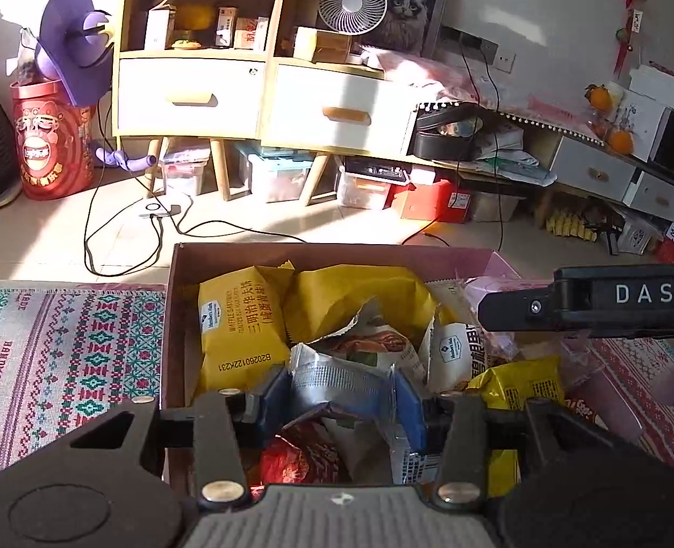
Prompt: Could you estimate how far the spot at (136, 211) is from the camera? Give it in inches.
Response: 37.1 inches

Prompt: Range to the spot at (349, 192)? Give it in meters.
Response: 1.148 meters

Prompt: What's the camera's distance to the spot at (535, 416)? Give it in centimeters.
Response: 8.6 centimeters

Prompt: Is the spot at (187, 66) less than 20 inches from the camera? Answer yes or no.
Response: no

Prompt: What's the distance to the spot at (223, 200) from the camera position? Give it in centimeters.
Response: 106.8 centimeters

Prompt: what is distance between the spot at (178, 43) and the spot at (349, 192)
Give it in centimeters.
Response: 63.4 centimeters

